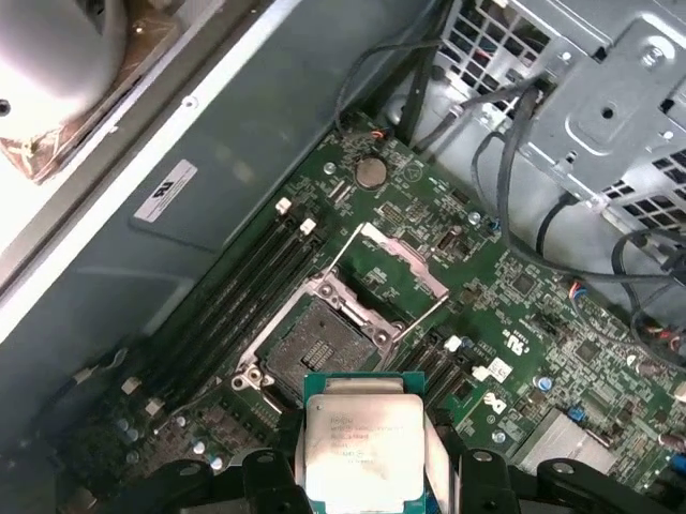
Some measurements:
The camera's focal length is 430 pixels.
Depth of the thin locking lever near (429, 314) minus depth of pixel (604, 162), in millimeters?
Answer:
78
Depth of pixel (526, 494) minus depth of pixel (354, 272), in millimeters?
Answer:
-174
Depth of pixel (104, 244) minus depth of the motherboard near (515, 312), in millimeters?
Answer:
-111
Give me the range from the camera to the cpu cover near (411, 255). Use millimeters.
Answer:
277
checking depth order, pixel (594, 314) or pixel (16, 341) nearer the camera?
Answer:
pixel (16, 341)
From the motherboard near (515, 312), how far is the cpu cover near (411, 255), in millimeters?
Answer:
77
